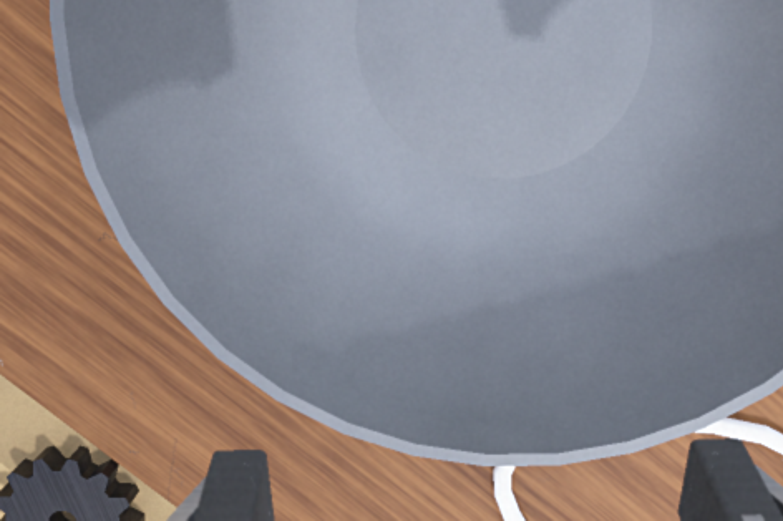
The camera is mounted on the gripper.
In order to align with the gear, should the arm translate left or right?
1: left
2: right
Answer:
1
In order to align with pixel (209, 291), should the arm translate left or right?
1: right
2: left
Answer:
2
In order to align with pixel (747, 118), should the arm translate left or right?
1: right
2: left
Answer:
1
